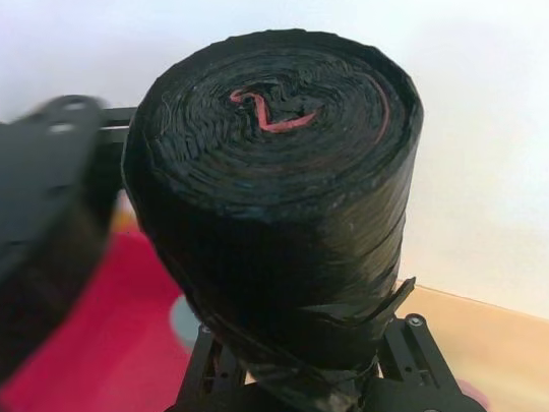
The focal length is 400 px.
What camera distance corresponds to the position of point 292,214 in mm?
63

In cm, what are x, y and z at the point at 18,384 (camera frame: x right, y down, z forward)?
(-19.7, 13.7, 31.1)

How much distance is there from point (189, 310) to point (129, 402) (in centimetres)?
10.8

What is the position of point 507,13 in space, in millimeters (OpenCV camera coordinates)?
(104, -86, 173)

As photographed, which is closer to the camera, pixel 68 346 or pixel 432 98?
pixel 432 98

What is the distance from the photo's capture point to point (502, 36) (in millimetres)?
179

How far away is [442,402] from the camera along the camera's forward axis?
4.06 inches

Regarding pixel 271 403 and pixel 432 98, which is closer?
pixel 271 403

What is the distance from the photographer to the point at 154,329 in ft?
1.239

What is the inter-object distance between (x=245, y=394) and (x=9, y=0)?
332 mm

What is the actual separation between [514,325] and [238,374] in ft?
0.806

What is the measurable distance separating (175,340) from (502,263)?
11.03 inches

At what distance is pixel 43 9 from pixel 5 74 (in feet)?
0.310

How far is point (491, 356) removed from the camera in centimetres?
30.7

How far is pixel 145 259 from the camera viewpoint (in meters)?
0.395

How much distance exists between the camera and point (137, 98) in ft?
1.015

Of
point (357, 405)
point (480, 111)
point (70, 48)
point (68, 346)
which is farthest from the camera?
point (68, 346)

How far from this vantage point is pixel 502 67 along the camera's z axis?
186 millimetres

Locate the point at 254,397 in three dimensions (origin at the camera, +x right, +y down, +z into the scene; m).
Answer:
(-0.005, 0.052, 0.108)

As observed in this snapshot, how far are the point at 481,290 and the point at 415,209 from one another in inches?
3.27

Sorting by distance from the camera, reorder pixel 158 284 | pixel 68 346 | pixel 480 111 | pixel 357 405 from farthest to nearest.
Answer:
pixel 158 284, pixel 68 346, pixel 480 111, pixel 357 405

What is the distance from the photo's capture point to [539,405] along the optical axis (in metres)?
0.300

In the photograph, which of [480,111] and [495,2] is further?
[480,111]
